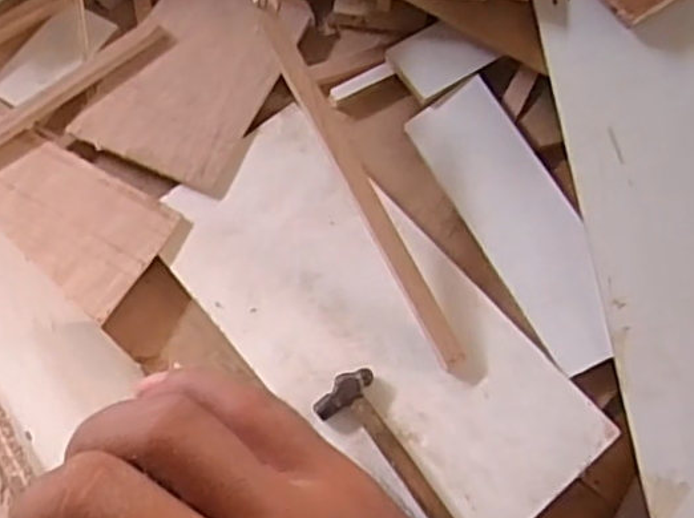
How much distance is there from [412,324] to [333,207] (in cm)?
14.9

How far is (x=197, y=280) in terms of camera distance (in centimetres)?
74.9

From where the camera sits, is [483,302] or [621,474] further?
[621,474]

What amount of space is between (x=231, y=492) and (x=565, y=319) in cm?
59.9

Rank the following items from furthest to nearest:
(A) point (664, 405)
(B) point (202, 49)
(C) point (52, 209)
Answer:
(B) point (202, 49)
(C) point (52, 209)
(A) point (664, 405)

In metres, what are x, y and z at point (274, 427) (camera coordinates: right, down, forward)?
(-0.020, 0.046, 0.206)

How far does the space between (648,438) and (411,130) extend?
0.38m

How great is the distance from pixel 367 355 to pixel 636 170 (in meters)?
0.31

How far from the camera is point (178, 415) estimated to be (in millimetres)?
181

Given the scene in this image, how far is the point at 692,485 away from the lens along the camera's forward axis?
683 mm

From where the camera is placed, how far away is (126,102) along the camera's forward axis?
2.671 feet

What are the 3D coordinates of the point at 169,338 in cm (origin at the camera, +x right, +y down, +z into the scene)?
(-17.8, 7.9, 74.6)

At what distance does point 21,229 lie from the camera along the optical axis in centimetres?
75.4

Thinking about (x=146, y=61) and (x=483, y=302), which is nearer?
(x=483, y=302)

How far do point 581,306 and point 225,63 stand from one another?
18.14 inches

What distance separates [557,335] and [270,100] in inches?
15.39

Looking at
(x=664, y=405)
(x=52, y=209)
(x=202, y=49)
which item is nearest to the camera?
(x=664, y=405)

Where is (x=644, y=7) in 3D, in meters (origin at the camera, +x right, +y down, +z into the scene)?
(0.291, -0.247, 0.743)

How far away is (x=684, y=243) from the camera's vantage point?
2.347ft

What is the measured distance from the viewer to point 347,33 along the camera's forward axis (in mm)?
871

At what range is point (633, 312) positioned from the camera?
0.71 metres

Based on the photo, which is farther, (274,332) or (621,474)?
(621,474)

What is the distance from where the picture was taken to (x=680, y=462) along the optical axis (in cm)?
68.8
